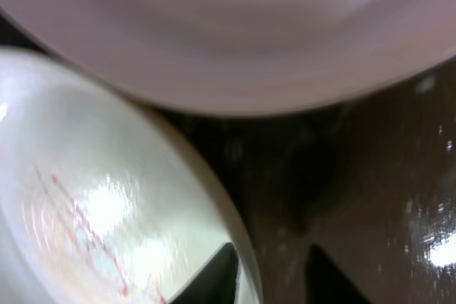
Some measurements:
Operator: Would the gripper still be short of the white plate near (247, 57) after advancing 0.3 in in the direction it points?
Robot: Yep.
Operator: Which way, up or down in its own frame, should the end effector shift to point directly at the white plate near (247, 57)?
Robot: Up.
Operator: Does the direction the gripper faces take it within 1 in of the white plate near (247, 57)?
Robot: Nope.
